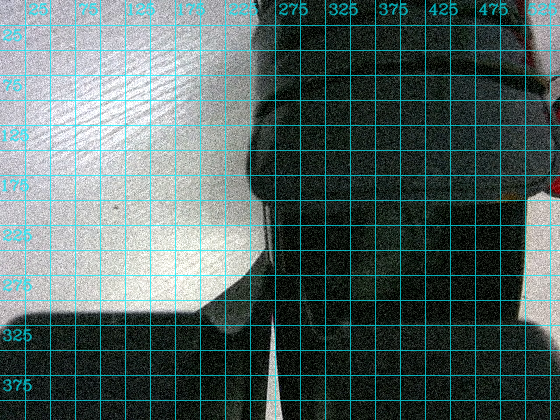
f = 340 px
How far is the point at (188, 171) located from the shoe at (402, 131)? About 11cm
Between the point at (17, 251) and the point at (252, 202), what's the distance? About 12cm
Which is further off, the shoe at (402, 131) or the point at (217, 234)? The point at (217, 234)
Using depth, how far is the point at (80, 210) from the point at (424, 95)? About 16cm
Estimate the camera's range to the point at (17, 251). About 17cm
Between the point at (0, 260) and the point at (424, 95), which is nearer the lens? The point at (424, 95)
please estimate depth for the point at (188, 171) About 17cm
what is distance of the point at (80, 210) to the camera About 17cm
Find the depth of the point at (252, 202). About 18cm
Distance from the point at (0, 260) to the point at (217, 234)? About 11cm
